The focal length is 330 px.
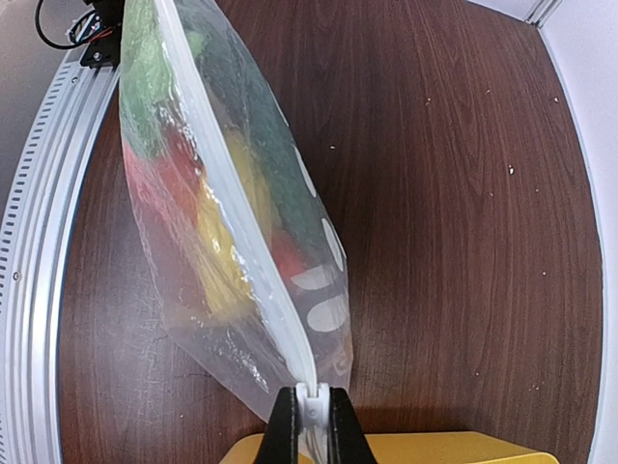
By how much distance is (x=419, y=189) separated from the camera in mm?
347

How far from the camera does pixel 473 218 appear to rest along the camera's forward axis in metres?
0.345

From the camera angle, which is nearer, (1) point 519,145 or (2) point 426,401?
(2) point 426,401

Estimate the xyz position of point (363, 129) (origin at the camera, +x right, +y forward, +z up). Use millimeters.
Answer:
(57, 360, 115)

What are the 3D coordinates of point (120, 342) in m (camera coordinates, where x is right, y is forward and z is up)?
(-0.197, 0.280, -0.115)

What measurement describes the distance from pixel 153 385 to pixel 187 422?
0.051 metres

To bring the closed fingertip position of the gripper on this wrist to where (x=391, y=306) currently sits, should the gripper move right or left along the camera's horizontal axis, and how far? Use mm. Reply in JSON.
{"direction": "right", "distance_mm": 76}

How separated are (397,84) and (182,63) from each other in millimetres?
367

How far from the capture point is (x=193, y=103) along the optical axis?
0.240ft

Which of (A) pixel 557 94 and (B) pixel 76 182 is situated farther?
(A) pixel 557 94

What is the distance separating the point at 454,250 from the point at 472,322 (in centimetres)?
8.1

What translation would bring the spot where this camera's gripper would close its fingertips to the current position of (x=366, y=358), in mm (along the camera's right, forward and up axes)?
(49, 208, -70)

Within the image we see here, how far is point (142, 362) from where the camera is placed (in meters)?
0.278

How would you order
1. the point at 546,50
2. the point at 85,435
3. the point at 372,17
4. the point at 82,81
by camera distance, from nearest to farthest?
the point at 85,435, the point at 82,81, the point at 372,17, the point at 546,50

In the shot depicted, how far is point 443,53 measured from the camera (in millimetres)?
407

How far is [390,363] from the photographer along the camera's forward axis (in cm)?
30.0

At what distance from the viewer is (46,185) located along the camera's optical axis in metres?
0.309

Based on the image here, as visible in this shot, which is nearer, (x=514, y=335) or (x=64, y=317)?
(x=64, y=317)

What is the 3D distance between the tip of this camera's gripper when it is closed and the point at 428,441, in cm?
22.7

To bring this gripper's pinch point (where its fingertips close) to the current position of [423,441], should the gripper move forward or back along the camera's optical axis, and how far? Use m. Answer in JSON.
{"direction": "forward", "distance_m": 0.151}

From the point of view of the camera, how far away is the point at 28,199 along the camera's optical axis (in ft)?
0.990

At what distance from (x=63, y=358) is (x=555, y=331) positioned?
583 millimetres

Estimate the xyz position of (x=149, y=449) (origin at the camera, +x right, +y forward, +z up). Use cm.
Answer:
(-17.0, 25.5, -22.6)

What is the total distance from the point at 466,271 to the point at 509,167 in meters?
0.157

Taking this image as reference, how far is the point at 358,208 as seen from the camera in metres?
0.336

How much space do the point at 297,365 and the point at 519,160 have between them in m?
0.428

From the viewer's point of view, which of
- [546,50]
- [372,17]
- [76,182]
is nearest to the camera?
[76,182]
